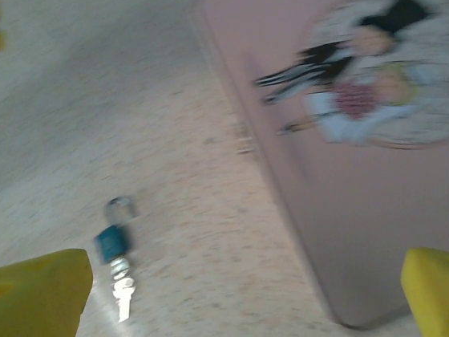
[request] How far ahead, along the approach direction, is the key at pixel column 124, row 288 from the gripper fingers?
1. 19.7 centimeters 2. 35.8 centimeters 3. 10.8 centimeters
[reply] 3
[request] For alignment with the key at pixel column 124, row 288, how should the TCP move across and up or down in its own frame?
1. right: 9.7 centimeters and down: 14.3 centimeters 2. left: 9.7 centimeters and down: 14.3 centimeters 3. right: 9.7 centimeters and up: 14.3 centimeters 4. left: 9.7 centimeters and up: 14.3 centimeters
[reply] 2
